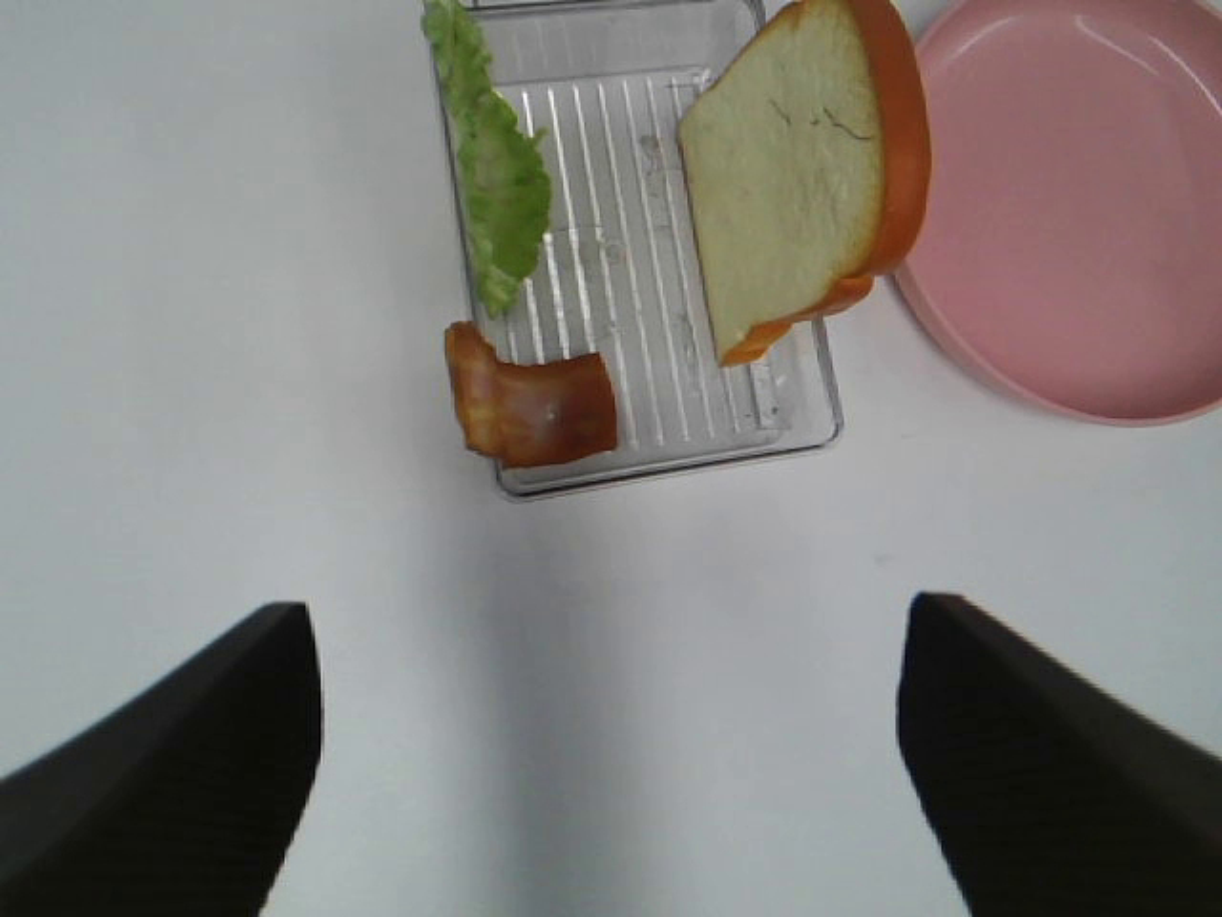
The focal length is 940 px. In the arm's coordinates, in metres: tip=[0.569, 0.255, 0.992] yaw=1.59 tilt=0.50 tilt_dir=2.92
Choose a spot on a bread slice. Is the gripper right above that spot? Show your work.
Bread slice: pixel (804, 144)
Where the gripper would land: (507, 572)
Error right in the picture ≈ 0.092 m
Error up in the picture ≈ 0.147 m
Picture right, in the arm's axes = (cos(yaw), sin(yaw)) = (cos(1.59), sin(1.59)) = (-0.019, 1.000)
Picture up, in the arm's axes = (-sin(yaw), cos(yaw)) = (-1.000, -0.019)
Move = error right × picture right + error up × picture up = 0.092 × (-0.019, 1.000) + 0.147 × (-1.000, -0.019) = (-0.149, 0.089) m
Target = tip + move = (0.569, 0.255) + (-0.149, 0.089) = (0.420, 0.344) m
Length of the move = √((-0.149)² + 0.089²) = 0.174 m
Lined up (within 0.02 m)? 0.174 ≥ 0.02, so no
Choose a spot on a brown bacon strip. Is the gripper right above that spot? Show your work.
Brown bacon strip: pixel (524, 415)
Where the gripper would land: (507, 572)
Error right in the picture ≈ 0.005 m
Error up in the picture ≈ 0.063 m
Picture right, in the arm's axes = (cos(yaw), sin(yaw)) = (cos(1.59), sin(1.59)) = (-0.019, 1.000)
Picture up, in the arm's axes = (-sin(yaw), cos(yaw)) = (-1.000, -0.019)
Move = error right × picture right + error up × picture up = 0.005 × (-0.019, 1.000) + 0.063 × (-1.000, -0.019) = (-0.063, 0.004) m
Target = tip + move = (0.569, 0.255) + (-0.063, 0.004) = (0.506, 0.259) m
Length of the move = √((-0.063)² + 0.004²) = 0.063 m
Lined up (within 0.02 m)? 0.063 ≥ 0.02, so no
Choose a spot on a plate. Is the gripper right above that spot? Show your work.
Plate: pixel (1062, 268)
Where the gripper would land: (507, 572)
Error right in the picture ≈ 0.247 m
Error up in the picture ≈ 0.139 m
Picture right, in the arm's axes = (cos(yaw), sin(yaw)) = (cos(1.59), sin(1.59)) = (-0.019, 1.000)
Picture up, in the arm's axes = (-sin(yaw), cos(yaw)) = (-1.000, -0.019)
Move = error right × picture right + error up × picture up = 0.247 × (-0.019, 1.000) + 0.139 × (-1.000, -0.019) = (-0.144, 0.244) m
Target = tip + move = (0.569, 0.255) + (-0.144, 0.244) = (0.425, 0.499) m
Length of the move = √((-0.144)² + 0.244²) = 0.283 m
Lined up (within 0.02 m)? 0.283 ≥ 0.02, so no
